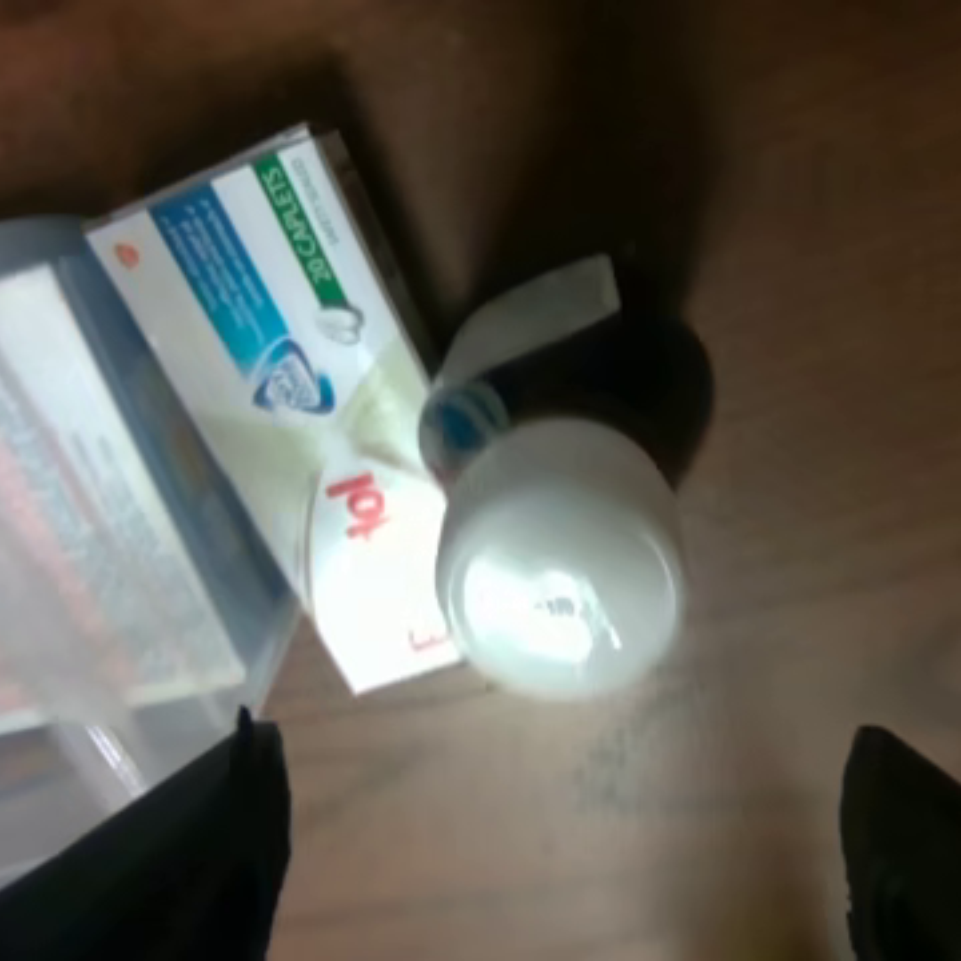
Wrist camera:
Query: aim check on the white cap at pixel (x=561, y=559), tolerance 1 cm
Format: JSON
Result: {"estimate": false}
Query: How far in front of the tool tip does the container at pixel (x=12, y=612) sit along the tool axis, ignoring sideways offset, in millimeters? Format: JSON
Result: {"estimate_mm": 96}
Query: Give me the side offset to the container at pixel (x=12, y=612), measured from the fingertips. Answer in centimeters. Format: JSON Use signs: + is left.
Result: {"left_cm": 12.9}
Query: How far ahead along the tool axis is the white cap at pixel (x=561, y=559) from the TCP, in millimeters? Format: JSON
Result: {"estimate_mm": 13}
